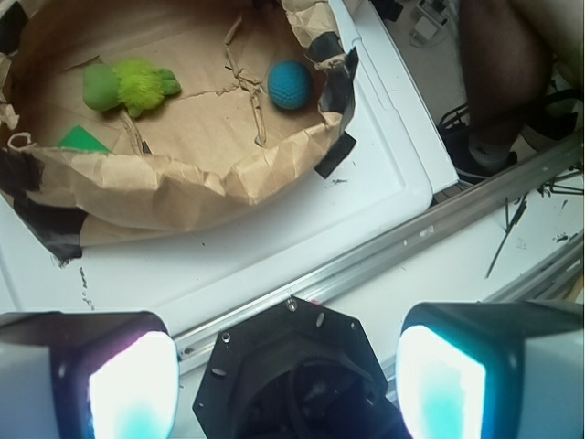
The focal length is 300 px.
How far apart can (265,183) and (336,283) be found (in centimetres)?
15.1

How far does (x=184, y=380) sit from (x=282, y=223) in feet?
0.528

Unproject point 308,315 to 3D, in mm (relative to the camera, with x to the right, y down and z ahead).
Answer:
(27, 80, 264)

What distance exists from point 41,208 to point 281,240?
184mm

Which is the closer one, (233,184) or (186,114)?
(233,184)

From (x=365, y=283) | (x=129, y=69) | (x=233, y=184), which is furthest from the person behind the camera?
(x=365, y=283)

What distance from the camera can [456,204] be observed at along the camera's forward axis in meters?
0.308

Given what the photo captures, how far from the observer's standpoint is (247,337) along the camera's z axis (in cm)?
25.5

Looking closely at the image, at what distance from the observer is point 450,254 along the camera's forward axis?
11.97 inches

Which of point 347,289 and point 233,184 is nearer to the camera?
point 233,184

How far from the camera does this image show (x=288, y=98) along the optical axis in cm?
26.2

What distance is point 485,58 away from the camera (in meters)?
0.352

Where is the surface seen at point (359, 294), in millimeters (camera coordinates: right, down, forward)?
(77, 66, 284)

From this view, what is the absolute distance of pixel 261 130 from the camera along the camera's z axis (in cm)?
28.4

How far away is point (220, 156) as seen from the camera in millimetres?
277

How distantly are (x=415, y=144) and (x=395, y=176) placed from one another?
0.145ft

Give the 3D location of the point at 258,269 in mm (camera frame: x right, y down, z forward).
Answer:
(-18, 41, 272)

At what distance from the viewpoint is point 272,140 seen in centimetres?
28.5

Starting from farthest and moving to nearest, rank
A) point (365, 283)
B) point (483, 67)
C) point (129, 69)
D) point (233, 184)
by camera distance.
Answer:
point (483, 67)
point (365, 283)
point (129, 69)
point (233, 184)

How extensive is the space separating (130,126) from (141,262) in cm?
11.9

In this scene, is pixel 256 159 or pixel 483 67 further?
pixel 483 67

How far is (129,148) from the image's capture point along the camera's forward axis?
0.861 ft

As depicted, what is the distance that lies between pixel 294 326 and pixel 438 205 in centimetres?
19.2
